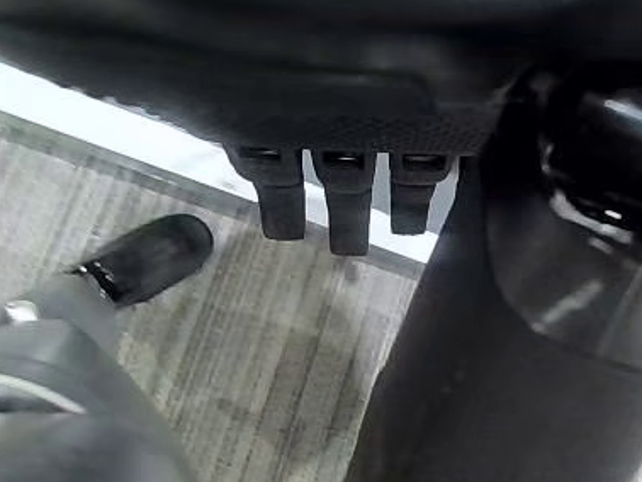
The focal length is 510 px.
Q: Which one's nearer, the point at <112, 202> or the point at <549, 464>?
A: The point at <549, 464>.
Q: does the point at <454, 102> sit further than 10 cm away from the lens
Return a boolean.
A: False
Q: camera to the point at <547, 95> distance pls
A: Around 5.8 cm.
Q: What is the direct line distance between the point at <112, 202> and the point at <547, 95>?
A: Around 56.0 cm.
